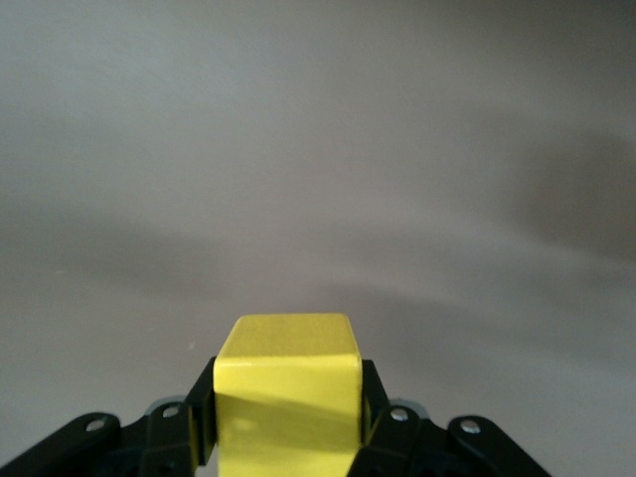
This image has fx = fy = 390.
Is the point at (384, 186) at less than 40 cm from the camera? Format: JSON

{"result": true}

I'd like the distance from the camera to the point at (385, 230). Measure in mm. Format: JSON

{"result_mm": 338}

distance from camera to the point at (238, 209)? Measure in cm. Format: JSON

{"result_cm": 33.0}

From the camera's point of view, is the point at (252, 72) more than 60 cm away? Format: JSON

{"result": false}

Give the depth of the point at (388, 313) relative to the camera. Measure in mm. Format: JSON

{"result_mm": 355}

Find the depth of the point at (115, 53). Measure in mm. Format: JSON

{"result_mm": 300}

